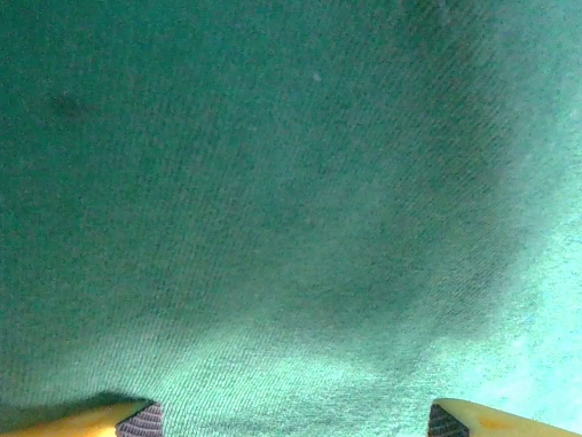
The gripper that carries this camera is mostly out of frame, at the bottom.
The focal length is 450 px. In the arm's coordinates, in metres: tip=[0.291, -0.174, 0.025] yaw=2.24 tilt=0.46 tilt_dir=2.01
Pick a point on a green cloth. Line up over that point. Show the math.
Green cloth: pixel (292, 213)
Spot straight below the gripper: (271, 393)
Gap right in the picture ≈ 0.007 m
Gap up in the picture ≈ 0.041 m
Picture right, in the arm's axes = (cos(yaw), sin(yaw)) = (cos(2.24), sin(2.24)) = (-0.620, 0.784)
Picture up, in the arm's axes = (-sin(yaw), cos(yaw)) = (-0.784, -0.620)
Move = gap right × picture right + gap up × picture up = 0.007 × (-0.620, 0.784) + 0.041 × (-0.784, -0.620) = (-0.036, -0.020) m
Goal = tip + move = (0.291, -0.174) + (-0.036, -0.020) = (0.255, -0.194) m
Distance to move = √((-0.036)² + (-0.020)²) = 0.041 m
Lined up already (within 0.02 m)? 0.041 ≥ 0.02, so no
